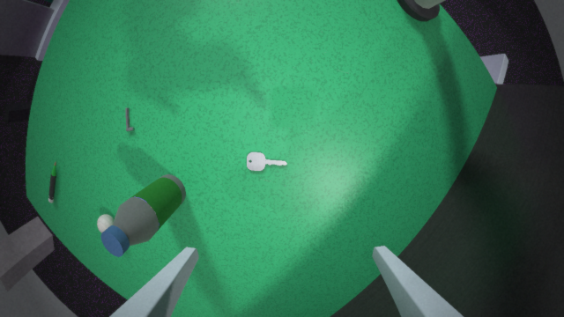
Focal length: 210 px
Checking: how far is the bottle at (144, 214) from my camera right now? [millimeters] The depth is 183 millimeters.
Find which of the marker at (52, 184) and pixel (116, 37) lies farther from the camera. The marker at (52, 184) is further away.
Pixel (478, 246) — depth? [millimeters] Somewhere near 194 millimeters.
